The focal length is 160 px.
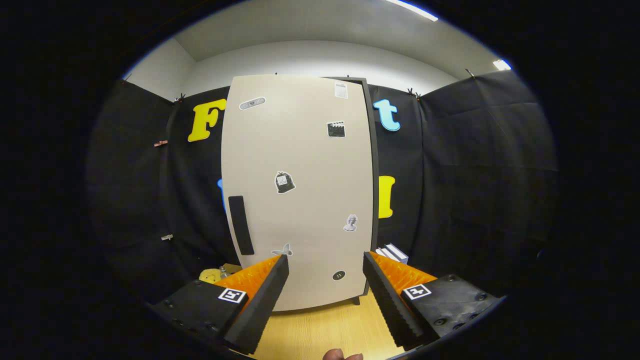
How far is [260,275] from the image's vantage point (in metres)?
0.100

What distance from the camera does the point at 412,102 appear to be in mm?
857

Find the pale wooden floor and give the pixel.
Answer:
(325, 330)

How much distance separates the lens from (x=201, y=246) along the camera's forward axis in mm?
719

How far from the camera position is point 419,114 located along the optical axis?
33.76 inches

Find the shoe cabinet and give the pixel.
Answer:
[300, 190]

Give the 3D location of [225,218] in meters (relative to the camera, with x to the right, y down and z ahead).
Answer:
(-0.555, 0.238, 0.759)

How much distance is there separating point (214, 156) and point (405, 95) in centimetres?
130.1

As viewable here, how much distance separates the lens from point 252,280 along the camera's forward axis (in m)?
0.090

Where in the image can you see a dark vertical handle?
(241, 225)

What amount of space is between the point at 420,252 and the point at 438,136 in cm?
90.9

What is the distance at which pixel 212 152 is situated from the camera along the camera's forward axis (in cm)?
73.4

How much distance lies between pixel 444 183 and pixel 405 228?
41.2 centimetres

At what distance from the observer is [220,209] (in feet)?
2.469

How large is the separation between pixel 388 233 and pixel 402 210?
7.41 inches

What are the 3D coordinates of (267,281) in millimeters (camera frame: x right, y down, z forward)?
(-43, 87, 92)

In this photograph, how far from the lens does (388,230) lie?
2.938ft
